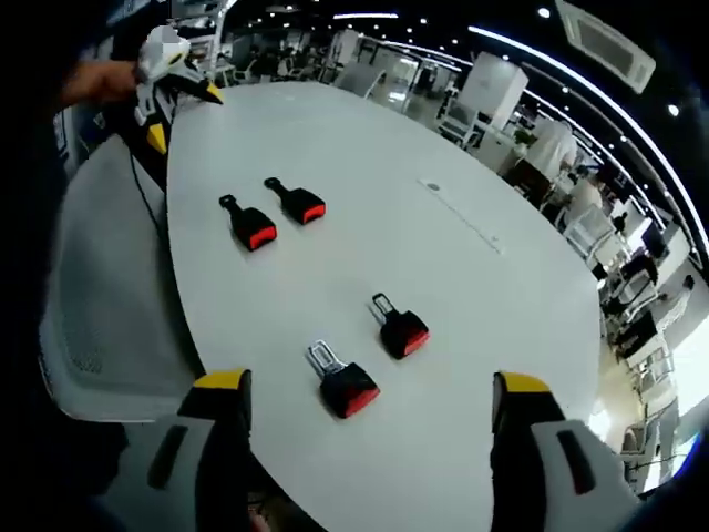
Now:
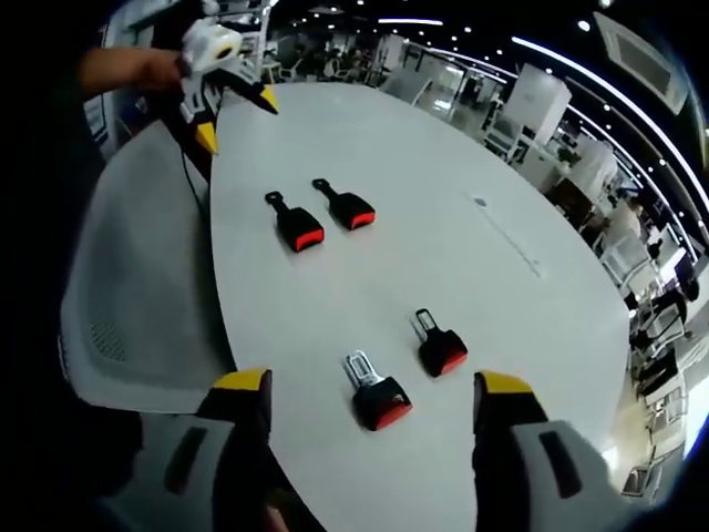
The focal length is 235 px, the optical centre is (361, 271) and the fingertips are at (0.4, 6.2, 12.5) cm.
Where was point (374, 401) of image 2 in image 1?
[340, 388]
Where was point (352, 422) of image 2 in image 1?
[322, 411]
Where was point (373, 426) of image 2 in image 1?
[343, 413]
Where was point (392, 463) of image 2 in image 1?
[370, 449]
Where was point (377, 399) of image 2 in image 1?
[343, 386]
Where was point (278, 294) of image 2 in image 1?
[238, 293]
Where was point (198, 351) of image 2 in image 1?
[168, 359]
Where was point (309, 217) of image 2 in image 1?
[262, 216]
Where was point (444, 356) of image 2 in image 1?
[406, 337]
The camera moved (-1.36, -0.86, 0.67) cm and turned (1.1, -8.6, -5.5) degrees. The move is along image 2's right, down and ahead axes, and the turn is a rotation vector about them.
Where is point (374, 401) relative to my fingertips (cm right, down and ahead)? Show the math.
Same point in image 1: (340, 388)
Lens distortion: too large to triangulate
Depth ≈ 21.0 cm
Right of the camera ≈ 1.2 cm
Down from the camera ≈ 13.1 cm
From the fingertips = (right, down, depth) − fingertips = (1.2, 13.1, 21.0) − (0.4, 6.2, 12.5) = (0.8, 6.9, 8.5) cm
Would closing now pinch that exact spot? no
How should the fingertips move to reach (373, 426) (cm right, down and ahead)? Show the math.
Same point in image 1: (343, 413)
Lens distortion: too large to triangulate
Depth ≈ 19.7 cm
Right of the camera ≈ 1.2 cm
Down from the camera ≈ 15.4 cm
From the fingertips = (right, down, depth) − fingertips = (1.2, 15.4, 19.7) − (0.4, 6.2, 12.5) = (0.8, 9.2, 7.2) cm
Would closing now pinch that exact spot? no
